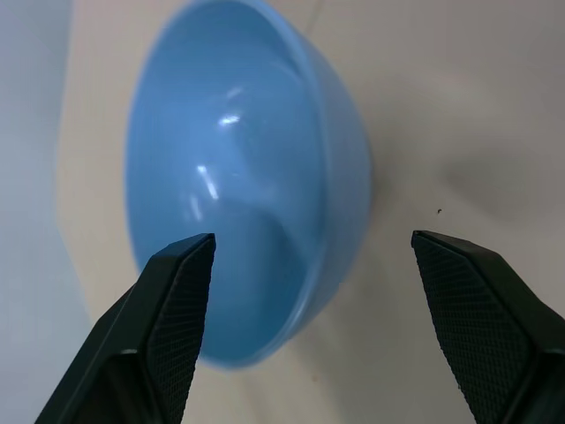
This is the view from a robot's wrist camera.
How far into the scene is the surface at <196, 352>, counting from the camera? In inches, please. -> 3.3 in
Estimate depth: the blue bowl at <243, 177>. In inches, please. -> 7.8 in
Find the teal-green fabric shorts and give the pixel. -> I'd need a view that shows the teal-green fabric shorts, and this one doesn't.
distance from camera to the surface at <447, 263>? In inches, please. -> 3.3 in
